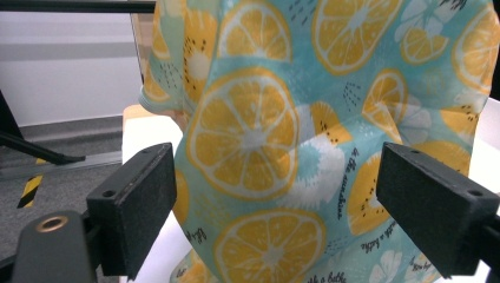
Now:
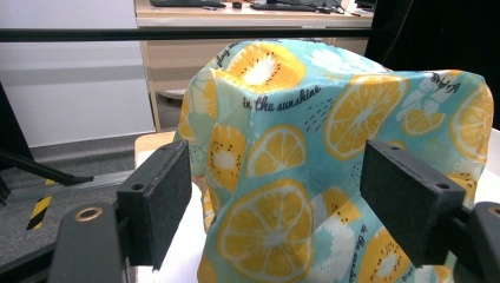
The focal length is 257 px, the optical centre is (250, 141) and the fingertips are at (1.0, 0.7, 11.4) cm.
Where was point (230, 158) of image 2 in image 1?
[205, 62]
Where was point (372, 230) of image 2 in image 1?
[364, 155]
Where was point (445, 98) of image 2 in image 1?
[449, 17]
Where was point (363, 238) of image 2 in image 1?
[355, 162]
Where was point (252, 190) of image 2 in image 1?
[225, 74]
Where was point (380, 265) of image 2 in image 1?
[372, 195]
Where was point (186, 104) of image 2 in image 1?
[158, 6]
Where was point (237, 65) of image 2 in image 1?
out of view
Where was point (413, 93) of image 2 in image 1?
[414, 1]
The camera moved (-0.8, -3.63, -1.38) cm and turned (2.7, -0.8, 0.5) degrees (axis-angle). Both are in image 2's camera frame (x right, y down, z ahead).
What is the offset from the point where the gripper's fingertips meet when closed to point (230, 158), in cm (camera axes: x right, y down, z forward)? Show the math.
In image 1: (205, 62)
Lens distortion: small
With the camera's turn undone = (205, 62) rotated by (-2.7, 0.8, -0.5) degrees = (209, 76)
Disparity in y = 76 − 158 = -82 px
Pixels from centre = 76 − 141 = -65 px
Depth = (focal length × move down − pixels from centre × move ahead) ÷ disparity = (257 × (-3.63) − (-65) × (-1.38)) ÷ (-82) = (-932.91 − 89.7) ÷ (-82) = -1022.61 ÷ (-82) = 12.5 cm
Right of the camera = (x − centre x) × depth ÷ focal length = (230 − 250) × 12.5 ÷ 257 = -1.0 cm
Down from the camera = (y − centre y) × depth ÷ focal length = (158 − 141) × 12.5 ÷ 257 = 0.8 cm
From the fingertips = (right, down, depth) − fingertips = (-1.0, 0.8, 12.5) − (1.0, 0.7, 11.4) = (-2.0, 0.1, 1.1) cm
Between the fingers? maybe
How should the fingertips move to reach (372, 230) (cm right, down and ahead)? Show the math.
In image 1: (364, 155)
Lens distortion: small
With the camera's turn undone = (364, 155) rotated by (-2.7, 0.8, -0.5) degrees = (369, 166)
Disparity in y = 166 − 230 = -64 px
Pixels from centre = 166 − 141 = 25 px
Depth = (focal length × move down − pixels from centre × move ahead) ÷ disparity = (257 × (-3.63) − 25 × (-1.38)) ÷ (-64) = (-932.91 − (-34.5)) ÷ (-64) = -898.41 ÷ (-64) = 14.0 cm
Right of the camera = (x − centre x) × depth ÷ focal length = (372 − 250) × 14.0 ÷ 257 = 6.6 cm
Down from the camera = (y − centre y) × depth ÷ focal length = (230 − 141) × 14.0 ÷ 257 = 4.8 cm
From the fingertips = (right, down, depth) − fingertips = (6.6, 4.8, 14.0) − (1.0, 0.7, 11.4) = (5.6, 4.1, 2.6) cm
Between the fingers? no
